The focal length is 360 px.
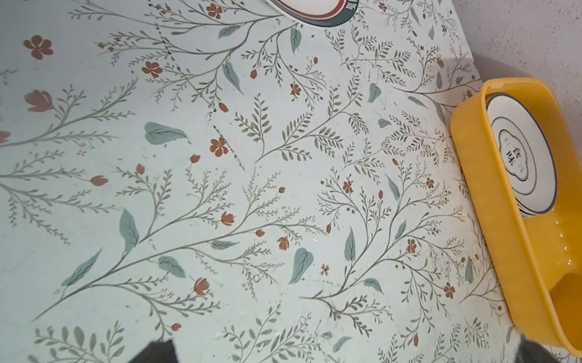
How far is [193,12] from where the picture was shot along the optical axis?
351 mm

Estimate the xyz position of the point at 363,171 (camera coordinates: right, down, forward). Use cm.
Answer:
(8.3, -1.1, 40.4)

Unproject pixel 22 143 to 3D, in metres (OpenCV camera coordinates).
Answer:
(-0.177, -0.025, 0.269)

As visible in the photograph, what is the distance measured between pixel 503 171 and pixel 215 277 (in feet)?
1.161

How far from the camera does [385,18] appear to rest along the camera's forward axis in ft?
1.612

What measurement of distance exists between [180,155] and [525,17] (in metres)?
0.615

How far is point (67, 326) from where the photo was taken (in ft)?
0.848

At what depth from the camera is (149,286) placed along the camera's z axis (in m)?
0.284

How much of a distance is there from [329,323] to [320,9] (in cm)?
33.4

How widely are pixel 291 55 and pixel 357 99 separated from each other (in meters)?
0.095

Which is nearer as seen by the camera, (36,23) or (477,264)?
(36,23)

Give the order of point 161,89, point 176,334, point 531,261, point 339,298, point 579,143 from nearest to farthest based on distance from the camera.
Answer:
point 176,334 → point 161,89 → point 339,298 → point 531,261 → point 579,143

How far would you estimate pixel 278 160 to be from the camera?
14.04 inches

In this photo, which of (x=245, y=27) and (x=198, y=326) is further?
(x=245, y=27)

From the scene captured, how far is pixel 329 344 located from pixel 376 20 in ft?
1.278

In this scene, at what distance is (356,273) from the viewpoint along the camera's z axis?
36.9 cm

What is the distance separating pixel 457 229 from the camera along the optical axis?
0.460 m

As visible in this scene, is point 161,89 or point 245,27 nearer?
point 161,89

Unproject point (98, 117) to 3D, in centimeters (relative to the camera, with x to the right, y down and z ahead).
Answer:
(-14.2, -4.7, 29.4)

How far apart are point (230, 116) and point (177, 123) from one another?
0.047 metres

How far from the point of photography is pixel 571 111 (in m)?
0.538

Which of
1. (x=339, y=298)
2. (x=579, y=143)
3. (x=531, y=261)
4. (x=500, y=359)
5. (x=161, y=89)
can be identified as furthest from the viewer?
(x=579, y=143)

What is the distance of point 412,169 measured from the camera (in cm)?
44.5
